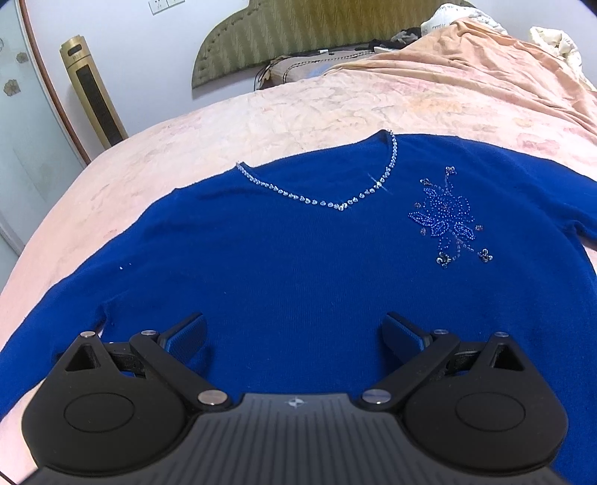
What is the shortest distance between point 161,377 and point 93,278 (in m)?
0.251

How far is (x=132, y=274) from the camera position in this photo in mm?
233

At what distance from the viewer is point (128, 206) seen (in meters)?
0.342

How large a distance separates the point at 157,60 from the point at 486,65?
4.492ft

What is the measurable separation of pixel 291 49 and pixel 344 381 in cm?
149.6

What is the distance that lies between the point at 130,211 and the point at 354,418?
1.233 feet

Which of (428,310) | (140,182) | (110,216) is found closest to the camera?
(428,310)

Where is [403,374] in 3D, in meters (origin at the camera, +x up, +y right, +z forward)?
(-0.035, 0.031, 0.070)

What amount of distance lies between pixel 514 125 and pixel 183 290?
1.526ft

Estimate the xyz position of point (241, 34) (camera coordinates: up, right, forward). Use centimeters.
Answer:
(104.6, -27.1, 103.8)

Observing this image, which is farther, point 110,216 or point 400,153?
point 110,216

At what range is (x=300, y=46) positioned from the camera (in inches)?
45.37

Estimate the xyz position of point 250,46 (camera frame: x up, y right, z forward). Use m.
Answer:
(1.004, -0.231, 1.090)

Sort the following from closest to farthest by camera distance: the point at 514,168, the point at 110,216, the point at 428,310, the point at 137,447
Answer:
1. the point at 137,447
2. the point at 428,310
3. the point at 514,168
4. the point at 110,216

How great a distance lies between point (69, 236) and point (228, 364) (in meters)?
0.381

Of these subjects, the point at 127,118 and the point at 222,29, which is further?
the point at 127,118

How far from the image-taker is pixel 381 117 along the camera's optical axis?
1.182 feet

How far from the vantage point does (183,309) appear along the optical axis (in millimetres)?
193

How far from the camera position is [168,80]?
3.613 ft

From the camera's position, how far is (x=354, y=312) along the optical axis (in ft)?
0.537

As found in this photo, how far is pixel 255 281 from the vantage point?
0.197m

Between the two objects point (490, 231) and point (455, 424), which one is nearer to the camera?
point (455, 424)

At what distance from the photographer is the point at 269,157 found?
0.336 m
